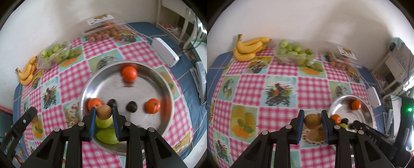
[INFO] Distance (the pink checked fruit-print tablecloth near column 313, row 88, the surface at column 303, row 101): 6.5cm
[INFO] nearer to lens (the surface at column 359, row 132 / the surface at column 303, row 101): the surface at column 359, row 132
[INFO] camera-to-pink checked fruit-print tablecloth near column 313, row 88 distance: 29.1cm
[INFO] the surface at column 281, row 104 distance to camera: 23.1cm
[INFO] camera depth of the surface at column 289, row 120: 21.4cm
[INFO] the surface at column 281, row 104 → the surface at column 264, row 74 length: 14.0cm
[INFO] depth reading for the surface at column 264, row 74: 26.3cm
